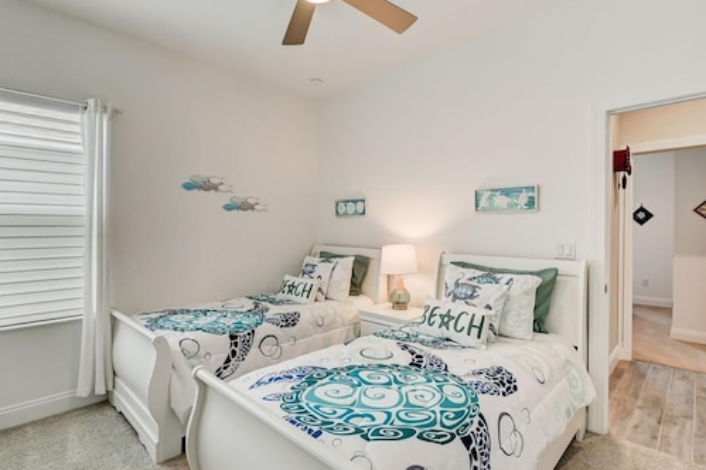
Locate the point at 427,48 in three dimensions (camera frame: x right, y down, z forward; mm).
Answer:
(630, -1566, 3207)

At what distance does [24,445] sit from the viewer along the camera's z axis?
2.32 metres

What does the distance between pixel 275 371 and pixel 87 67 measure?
268 centimetres

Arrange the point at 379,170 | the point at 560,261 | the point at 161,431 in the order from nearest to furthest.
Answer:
the point at 161,431, the point at 560,261, the point at 379,170

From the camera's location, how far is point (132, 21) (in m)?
2.78

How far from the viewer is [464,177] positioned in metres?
3.18

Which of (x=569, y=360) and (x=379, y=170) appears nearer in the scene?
(x=569, y=360)

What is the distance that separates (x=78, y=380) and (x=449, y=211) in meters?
3.11

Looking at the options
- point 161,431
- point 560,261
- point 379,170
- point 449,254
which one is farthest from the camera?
point 379,170

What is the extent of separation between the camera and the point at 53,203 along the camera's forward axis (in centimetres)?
266

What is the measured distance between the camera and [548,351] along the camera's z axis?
7.18ft

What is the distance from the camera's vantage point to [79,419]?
2.63m

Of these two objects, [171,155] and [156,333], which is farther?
[171,155]

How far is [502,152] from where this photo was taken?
296 centimetres

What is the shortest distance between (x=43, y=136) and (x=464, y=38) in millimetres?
3203

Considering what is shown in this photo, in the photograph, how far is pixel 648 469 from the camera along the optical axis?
2140 millimetres

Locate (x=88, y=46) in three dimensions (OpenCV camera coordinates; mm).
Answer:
(-1968, -1407, 2806)

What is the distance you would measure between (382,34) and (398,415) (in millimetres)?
2708

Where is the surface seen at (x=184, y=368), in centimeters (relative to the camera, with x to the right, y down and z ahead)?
(-96, 76, 219)

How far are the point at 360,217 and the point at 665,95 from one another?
2554 mm

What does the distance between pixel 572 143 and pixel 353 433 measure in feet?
7.86

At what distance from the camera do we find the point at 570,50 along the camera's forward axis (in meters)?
2.63

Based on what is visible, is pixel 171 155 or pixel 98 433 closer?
pixel 98 433
